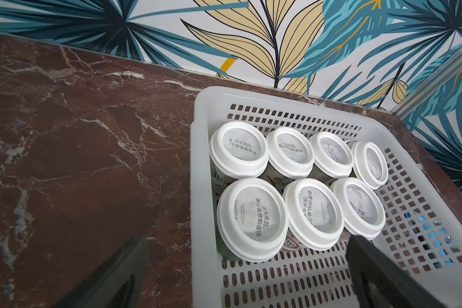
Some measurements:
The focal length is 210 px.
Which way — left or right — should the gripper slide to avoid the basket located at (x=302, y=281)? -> left
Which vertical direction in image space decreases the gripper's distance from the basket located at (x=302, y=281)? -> down
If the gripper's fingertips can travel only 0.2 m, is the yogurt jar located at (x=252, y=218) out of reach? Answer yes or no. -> no
